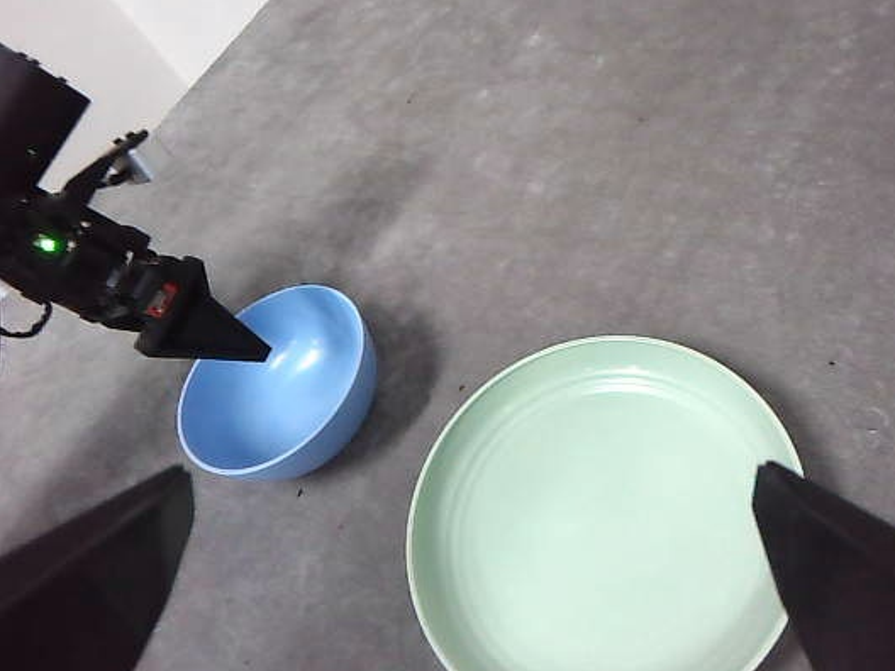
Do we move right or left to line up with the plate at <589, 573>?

right

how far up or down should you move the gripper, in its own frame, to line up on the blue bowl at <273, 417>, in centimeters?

down: 18.3

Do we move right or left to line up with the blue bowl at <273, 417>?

left

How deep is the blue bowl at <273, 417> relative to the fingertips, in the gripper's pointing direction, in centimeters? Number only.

34.4

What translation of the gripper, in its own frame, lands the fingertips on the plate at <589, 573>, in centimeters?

right: 5.6, down: 18.6, forward: 19.7

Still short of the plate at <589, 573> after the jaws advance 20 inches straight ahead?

No

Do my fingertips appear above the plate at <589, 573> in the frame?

Yes

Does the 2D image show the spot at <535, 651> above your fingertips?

No

